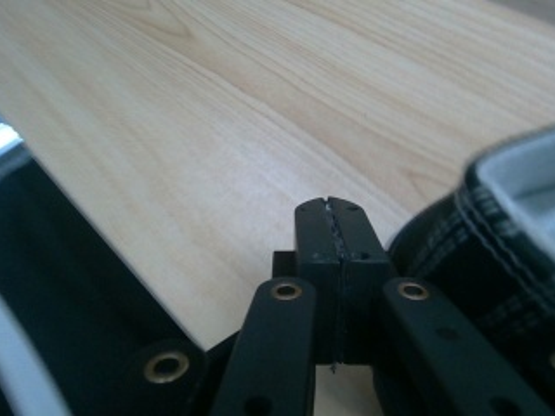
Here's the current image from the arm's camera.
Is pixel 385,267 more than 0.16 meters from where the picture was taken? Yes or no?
No
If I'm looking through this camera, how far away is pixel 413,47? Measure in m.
Approx. 0.185 meters
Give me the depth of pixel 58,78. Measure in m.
Approx. 0.205 meters
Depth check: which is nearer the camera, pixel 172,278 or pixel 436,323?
Pixel 436,323
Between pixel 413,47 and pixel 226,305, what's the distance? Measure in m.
Approx. 0.153 meters
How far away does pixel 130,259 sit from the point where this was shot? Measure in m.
Approx. 0.147 meters
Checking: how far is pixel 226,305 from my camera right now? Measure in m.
Approx. 0.134 meters
